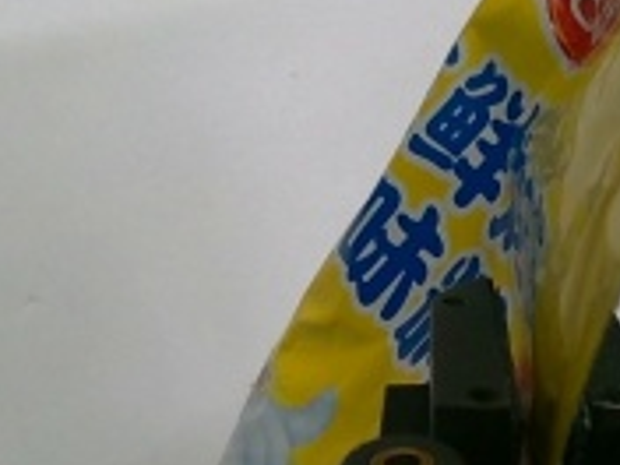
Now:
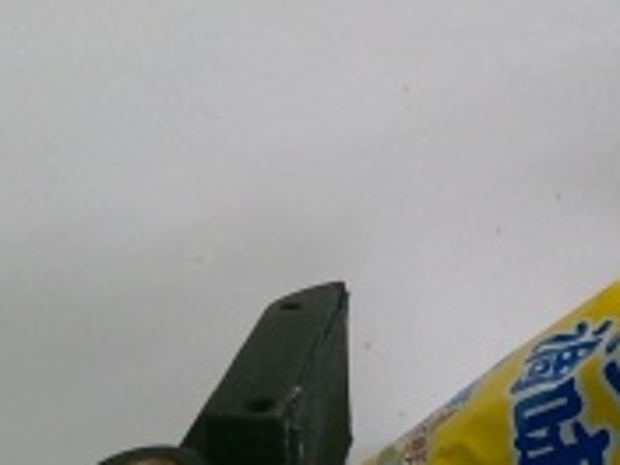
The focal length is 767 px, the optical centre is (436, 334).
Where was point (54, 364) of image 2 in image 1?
out of view
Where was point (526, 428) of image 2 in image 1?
moved
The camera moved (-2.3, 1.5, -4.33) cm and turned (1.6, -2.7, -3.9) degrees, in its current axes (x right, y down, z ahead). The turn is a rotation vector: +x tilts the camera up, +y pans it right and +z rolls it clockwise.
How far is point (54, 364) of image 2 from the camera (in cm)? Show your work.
In image 1: out of view, so can't triangulate
Estimated depth ≈ 23.0 cm
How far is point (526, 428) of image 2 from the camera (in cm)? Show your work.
In image 1: it moved, so can't triangulate
Estimated depth ≈ 16.1 cm
